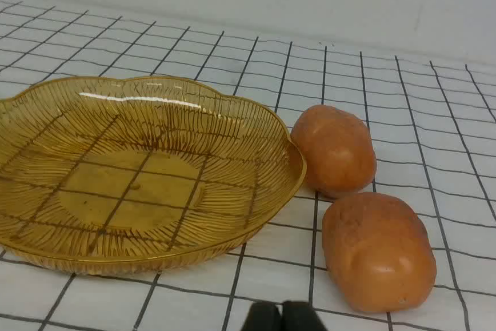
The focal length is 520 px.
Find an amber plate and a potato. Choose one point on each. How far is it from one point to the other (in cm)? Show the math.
Amber plate: at (119, 175), depth: about 41.4 cm
Potato: at (379, 255), depth: about 29.5 cm
Gap across the image: about 18.8 cm
Depth gap = 41.4 - 29.5 = 11.9 cm
Total distance = sqrt(gap across the image^2 + depth gap^2) = sqrt(18.8^2 + 11.9^2) = 22.2 cm
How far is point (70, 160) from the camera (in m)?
0.423
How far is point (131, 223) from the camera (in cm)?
36.8
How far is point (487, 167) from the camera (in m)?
0.489
